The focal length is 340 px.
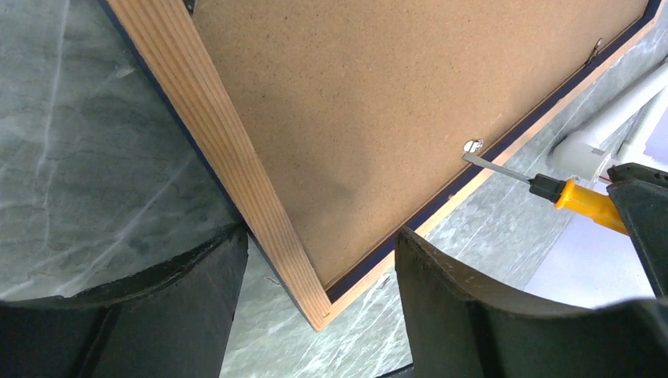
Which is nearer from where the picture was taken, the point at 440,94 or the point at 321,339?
the point at 440,94

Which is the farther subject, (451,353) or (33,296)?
(33,296)

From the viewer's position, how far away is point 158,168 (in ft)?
0.377

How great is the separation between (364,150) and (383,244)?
0.248 feet

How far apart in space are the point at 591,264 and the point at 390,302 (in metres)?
0.610

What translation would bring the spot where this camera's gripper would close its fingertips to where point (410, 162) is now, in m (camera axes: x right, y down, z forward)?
(0.050, -0.033, 0.042)

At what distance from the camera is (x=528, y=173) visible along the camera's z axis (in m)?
0.364

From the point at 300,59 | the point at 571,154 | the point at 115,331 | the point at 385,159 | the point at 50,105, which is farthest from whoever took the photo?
the point at 571,154

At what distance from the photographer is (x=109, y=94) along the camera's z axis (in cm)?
9.6

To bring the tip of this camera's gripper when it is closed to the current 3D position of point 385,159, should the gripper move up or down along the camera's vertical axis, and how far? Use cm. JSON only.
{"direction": "up", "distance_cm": 3.4}

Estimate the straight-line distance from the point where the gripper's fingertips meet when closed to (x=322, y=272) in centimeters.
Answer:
4.8

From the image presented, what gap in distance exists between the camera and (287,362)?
23.2 centimetres

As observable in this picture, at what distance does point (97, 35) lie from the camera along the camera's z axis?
0.290 ft

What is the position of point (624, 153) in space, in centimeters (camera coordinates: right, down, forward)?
(55.3, -7.1, 63.7)

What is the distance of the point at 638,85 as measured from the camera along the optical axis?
45.3 centimetres

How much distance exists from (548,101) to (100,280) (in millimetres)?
312

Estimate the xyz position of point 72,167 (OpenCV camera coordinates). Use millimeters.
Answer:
(-77, -7, 99)

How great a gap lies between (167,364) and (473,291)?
0.242 ft

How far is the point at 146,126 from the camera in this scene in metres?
0.106

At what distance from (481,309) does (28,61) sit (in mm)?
118

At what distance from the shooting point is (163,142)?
11.2 centimetres

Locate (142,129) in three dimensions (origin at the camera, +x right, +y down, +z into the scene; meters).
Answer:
(-0.060, -0.019, 0.106)

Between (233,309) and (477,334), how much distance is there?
0.316ft

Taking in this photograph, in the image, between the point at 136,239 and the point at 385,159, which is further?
the point at 385,159

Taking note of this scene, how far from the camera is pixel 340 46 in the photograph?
0.126 m

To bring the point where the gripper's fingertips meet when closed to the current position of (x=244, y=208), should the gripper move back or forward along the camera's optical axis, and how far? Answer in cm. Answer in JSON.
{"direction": "back", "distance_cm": 2.5}

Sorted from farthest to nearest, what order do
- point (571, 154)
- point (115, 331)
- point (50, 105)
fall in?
point (571, 154)
point (50, 105)
point (115, 331)
